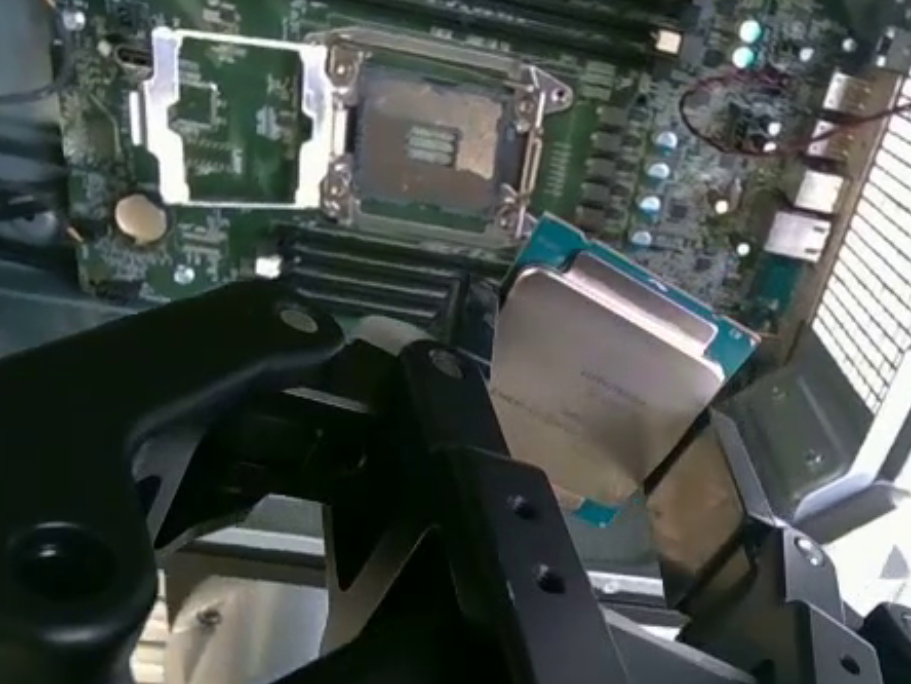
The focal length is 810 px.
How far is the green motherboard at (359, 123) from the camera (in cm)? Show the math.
Physical span ≈ 29.4 cm
Opposite edges: (62, 123), (807, 123)
Span in pixels = 807 - 62 = 745 px
Distance from the camera = focal length * physical span / span in pixels = 810 * 29.4 / 745 = 32.0 cm
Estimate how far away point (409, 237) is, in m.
0.343
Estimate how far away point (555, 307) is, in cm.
13.6
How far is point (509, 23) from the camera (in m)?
0.302
